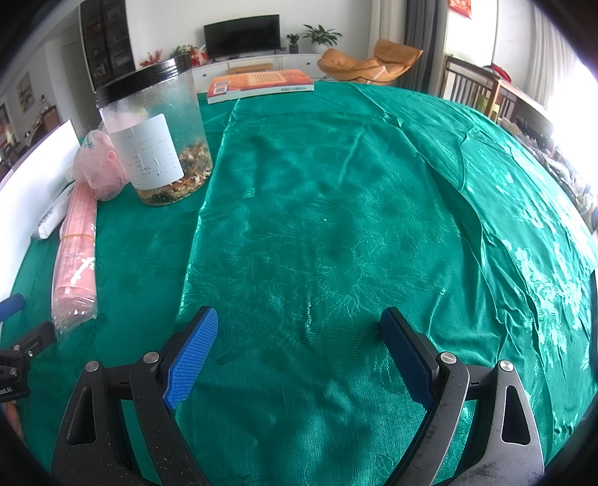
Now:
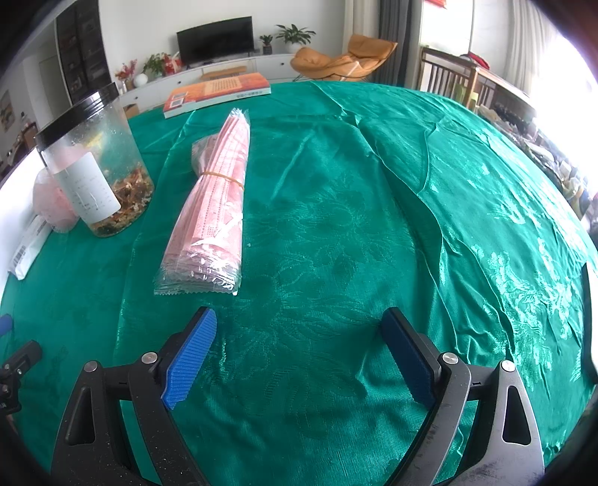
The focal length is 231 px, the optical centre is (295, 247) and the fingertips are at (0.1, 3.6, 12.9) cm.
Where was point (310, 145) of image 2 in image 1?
[363, 141]
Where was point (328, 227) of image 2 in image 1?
[392, 211]
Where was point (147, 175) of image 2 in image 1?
[207, 150]
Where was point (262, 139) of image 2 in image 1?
[318, 131]
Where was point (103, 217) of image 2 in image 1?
[162, 184]
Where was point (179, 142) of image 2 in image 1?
[231, 125]
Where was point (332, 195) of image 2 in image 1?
[390, 185]
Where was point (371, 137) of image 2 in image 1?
[414, 140]
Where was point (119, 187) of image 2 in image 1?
[180, 156]
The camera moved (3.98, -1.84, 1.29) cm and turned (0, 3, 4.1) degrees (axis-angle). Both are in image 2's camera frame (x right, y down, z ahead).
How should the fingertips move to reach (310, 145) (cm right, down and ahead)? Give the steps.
In image 1: (363, 141)
Lens distortion: too large to triangulate
Depth ≈ 21.8 cm
Right of the camera ≈ 1.5 cm
Down from the camera ≈ -10.3 cm
From the fingertips = (right, down, depth) − fingertips = (1.5, -10.3, 21.8) − (0.1, 3.6, 12.9) = (1.4, -13.9, 8.9) cm
Would the fingertips close on that exact spot? no
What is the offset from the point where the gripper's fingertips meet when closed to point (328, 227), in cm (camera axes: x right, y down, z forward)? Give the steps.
In image 1: (392, 211)
Lens distortion: too large to triangulate
Depth ≈ 15.1 cm
Right of the camera = (x − centre x) × depth / focal length = (328 − 295) × 15.1 / 231 = 2.2 cm
Down from the camera = (y − centre y) × depth / focal length = (227 − 247) × 15.1 / 231 = -1.3 cm
From the fingertips = (right, down, depth) − fingertips = (2.2, -1.3, 15.1) − (0.1, 3.6, 12.9) = (2.1, -4.9, 2.2) cm
Would the fingertips close on that exact spot? no
